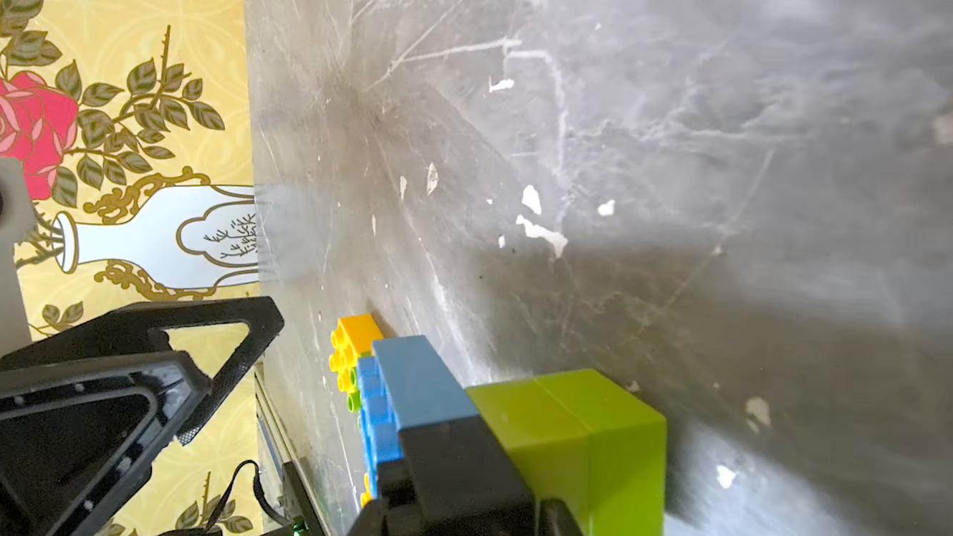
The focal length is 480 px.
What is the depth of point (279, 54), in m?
0.413
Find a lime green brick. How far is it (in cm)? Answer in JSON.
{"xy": [624, 423], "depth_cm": 11.0}
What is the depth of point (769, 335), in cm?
9.8
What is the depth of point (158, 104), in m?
0.567
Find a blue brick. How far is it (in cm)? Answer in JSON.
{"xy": [428, 397], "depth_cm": 11.6}
